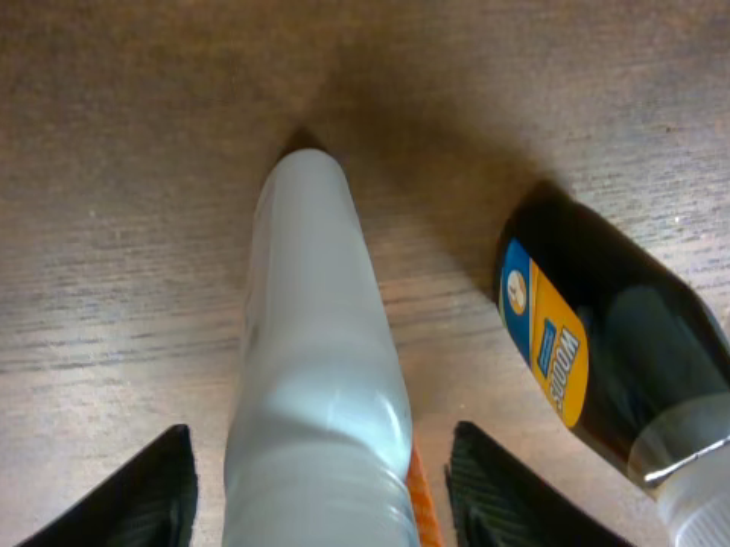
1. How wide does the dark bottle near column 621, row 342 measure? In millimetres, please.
Roughly 46 mm
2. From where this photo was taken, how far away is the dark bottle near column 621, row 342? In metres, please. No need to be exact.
Roughly 0.11 m
